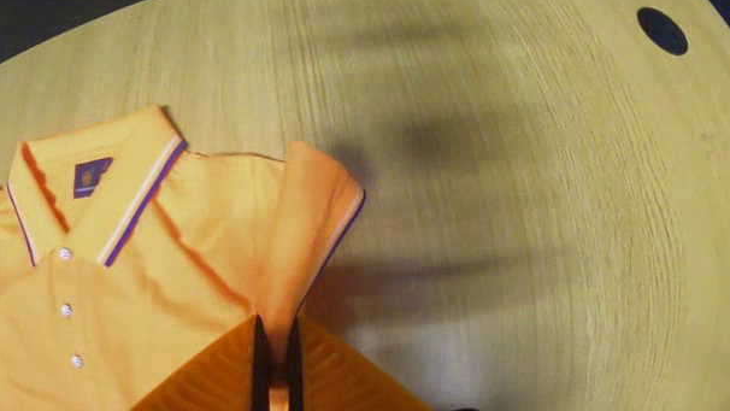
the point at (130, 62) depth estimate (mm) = 252
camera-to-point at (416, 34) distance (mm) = 237
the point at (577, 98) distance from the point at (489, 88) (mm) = 63
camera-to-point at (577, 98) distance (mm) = 217
